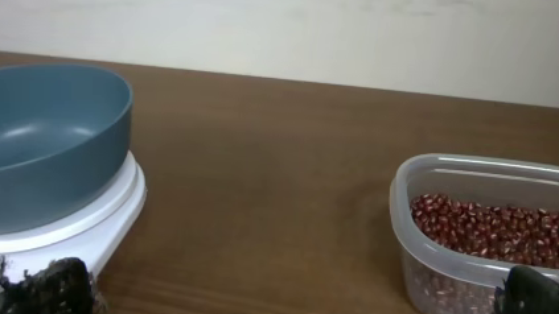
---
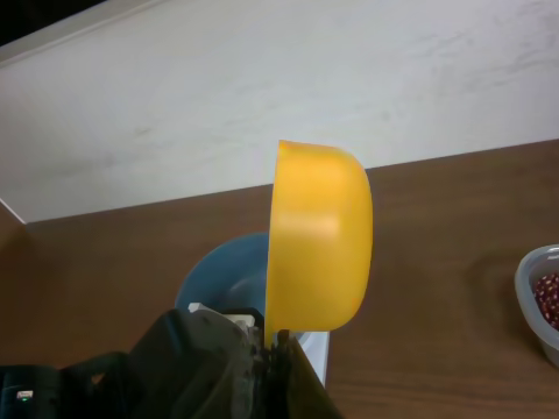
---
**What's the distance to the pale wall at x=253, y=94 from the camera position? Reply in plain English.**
Looks like 65 centimetres.

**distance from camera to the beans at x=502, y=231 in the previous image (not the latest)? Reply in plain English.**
That's 31 centimetres.

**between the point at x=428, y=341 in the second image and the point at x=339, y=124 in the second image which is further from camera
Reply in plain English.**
The point at x=339, y=124 in the second image.

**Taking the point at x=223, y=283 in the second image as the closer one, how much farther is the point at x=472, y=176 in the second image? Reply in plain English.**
10 centimetres behind.

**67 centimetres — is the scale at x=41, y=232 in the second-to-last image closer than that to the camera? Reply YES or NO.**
YES

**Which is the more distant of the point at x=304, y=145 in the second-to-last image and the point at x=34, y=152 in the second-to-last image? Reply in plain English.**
The point at x=304, y=145 in the second-to-last image is more distant.

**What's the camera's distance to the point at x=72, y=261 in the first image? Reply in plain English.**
Roughly 9 centimetres.

